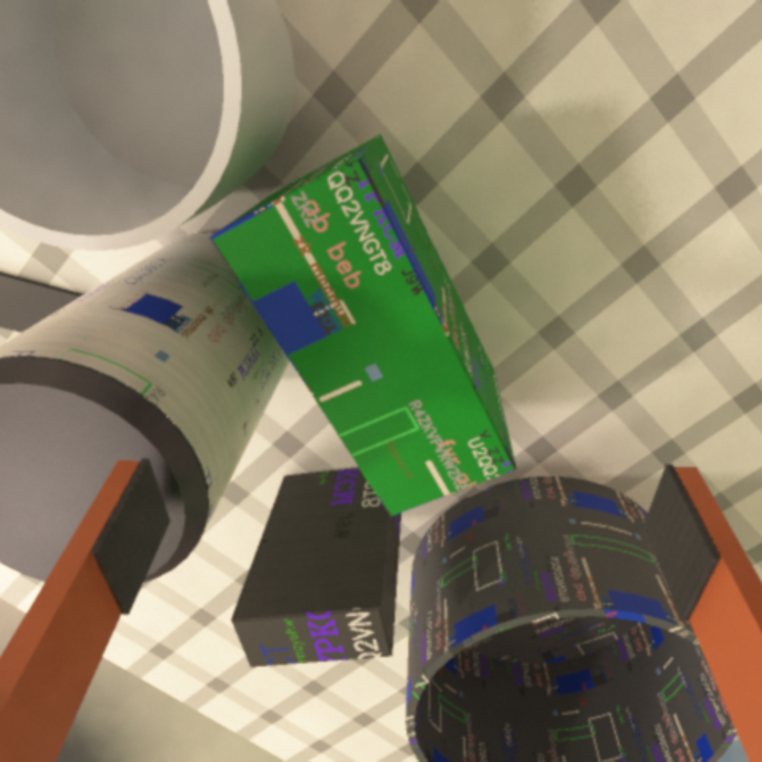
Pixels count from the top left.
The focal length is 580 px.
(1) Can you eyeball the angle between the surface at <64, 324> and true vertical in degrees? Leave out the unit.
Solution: 0
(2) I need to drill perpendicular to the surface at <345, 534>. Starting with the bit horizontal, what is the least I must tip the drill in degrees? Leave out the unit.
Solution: 0
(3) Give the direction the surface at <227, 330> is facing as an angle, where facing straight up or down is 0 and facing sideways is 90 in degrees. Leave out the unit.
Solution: 90
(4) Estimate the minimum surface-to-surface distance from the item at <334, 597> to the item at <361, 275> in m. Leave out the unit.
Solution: 0.030
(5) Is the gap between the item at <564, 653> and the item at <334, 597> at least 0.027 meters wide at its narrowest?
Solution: no
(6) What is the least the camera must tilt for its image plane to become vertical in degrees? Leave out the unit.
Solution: 62
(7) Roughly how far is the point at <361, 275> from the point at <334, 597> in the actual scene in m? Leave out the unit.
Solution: 0.116
